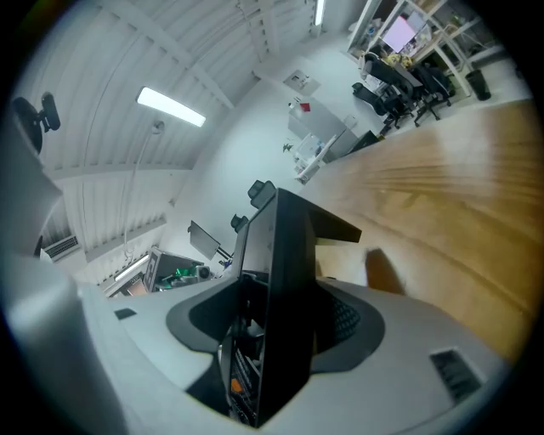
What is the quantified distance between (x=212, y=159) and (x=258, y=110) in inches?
52.46

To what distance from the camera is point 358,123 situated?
1.729 metres

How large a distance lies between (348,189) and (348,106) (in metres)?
2.633

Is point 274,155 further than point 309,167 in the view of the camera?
Yes

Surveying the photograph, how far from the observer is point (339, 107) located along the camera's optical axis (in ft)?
5.587

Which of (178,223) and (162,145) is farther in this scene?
(178,223)

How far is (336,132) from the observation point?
1580 millimetres

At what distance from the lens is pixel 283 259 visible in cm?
7.4

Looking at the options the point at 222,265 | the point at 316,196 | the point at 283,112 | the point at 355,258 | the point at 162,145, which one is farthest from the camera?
the point at 222,265

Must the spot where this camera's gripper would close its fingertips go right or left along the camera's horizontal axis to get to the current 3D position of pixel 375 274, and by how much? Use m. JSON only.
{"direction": "right", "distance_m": 0.101}

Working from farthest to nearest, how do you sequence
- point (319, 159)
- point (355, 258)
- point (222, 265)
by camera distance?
point (222, 265)
point (319, 159)
point (355, 258)

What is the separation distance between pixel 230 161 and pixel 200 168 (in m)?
0.764

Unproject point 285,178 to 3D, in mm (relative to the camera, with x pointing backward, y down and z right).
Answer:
(-2338, -667, 229)

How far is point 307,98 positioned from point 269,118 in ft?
2.705

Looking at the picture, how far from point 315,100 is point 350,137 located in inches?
29.91

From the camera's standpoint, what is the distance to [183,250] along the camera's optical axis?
123.50 inches

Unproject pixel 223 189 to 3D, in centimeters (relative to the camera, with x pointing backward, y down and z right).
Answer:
(-254.0, -53.0, -103.9)

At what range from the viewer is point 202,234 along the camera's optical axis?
2.169 meters

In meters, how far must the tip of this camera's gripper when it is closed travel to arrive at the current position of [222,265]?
2.975

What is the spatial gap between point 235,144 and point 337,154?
1853mm

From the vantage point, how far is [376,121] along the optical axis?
165.8 cm

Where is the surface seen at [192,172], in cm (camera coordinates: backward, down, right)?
(-253.9, -93.8, -181.6)

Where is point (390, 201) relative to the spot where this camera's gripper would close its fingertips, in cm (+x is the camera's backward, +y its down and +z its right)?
(-2.0, -6.9, 15.4)

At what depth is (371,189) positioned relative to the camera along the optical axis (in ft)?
0.584

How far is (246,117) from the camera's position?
210.5 cm

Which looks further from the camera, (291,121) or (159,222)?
(159,222)

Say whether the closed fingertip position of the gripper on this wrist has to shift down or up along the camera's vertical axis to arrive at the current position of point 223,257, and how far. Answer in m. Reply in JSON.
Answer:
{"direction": "down", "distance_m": 0.940}
